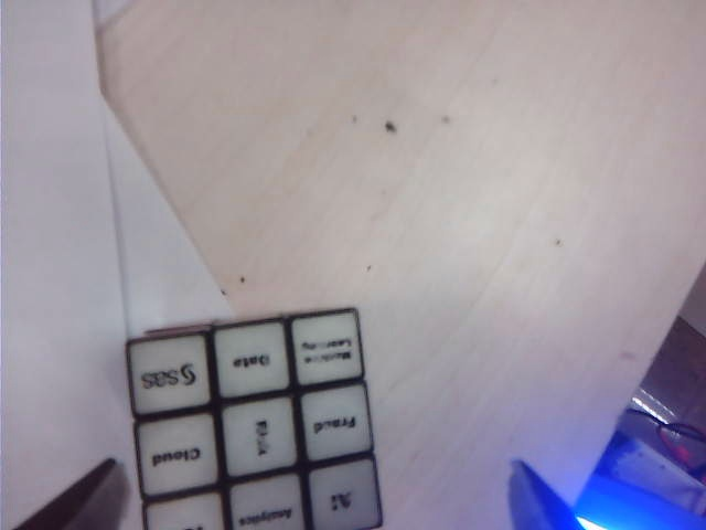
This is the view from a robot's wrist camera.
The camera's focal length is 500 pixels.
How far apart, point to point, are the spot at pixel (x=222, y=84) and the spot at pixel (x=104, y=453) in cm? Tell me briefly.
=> ~13.4 cm
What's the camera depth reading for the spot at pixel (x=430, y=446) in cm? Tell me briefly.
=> About 19.3 cm from the camera.
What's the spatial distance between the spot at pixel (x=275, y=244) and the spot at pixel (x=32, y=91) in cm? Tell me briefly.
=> About 9.5 cm, straight-line.
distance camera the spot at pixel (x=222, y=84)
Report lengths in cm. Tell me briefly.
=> Approximately 18.4 cm.
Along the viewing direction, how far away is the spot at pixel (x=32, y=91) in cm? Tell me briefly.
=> 16.9 cm.
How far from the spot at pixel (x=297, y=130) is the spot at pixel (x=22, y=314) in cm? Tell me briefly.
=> 11.2 cm or so.
